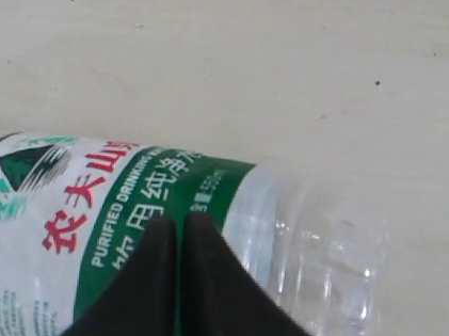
How far ahead, along the approach direction, is the bottle at (47, 230) from the gripper fingers (inches)?
0.7 in
How much left-right adjustment before the fingers are lined up with the bottle at (47, 230) (inches)?
left by 1.4 in
